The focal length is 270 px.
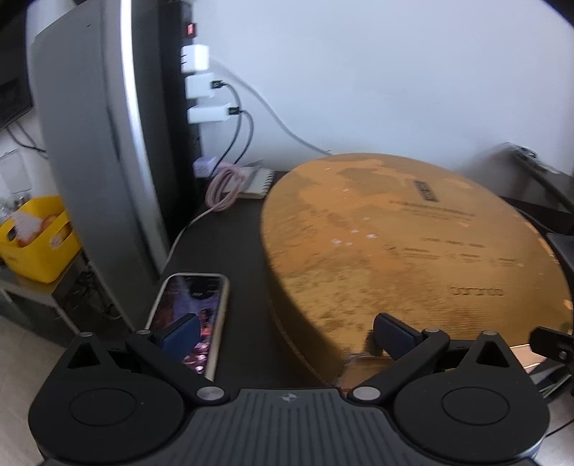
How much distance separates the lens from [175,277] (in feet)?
0.979

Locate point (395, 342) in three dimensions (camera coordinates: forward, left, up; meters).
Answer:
(0.113, -0.049, -0.042)

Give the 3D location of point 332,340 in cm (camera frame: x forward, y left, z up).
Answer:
(14.8, -2.4, -5.1)

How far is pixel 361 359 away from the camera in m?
0.139

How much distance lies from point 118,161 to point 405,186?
411mm

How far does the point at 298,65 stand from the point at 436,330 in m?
0.495

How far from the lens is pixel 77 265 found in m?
0.476

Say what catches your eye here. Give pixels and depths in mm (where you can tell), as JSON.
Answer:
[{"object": "black power strip", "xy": [180, 107], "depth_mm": 368}, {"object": "small spiral notebook", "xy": [257, 181], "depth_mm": 483}, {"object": "phone", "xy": [198, 297], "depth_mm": 277}, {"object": "coiled pink cable", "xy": [226, 186]}, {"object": "large round gold box", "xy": [405, 251], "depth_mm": 212}, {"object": "yellow bin", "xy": [36, 237]}]

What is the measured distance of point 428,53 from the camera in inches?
14.12

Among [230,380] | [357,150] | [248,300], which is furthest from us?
[357,150]

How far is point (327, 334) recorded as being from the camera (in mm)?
150

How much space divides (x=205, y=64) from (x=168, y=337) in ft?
1.408

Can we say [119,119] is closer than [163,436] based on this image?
No

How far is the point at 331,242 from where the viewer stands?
21.4 cm

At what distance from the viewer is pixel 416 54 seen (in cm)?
36.5

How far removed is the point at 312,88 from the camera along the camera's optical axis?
43.9 cm

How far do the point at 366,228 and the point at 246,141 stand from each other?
38.9 centimetres

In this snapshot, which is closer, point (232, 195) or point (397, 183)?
point (397, 183)
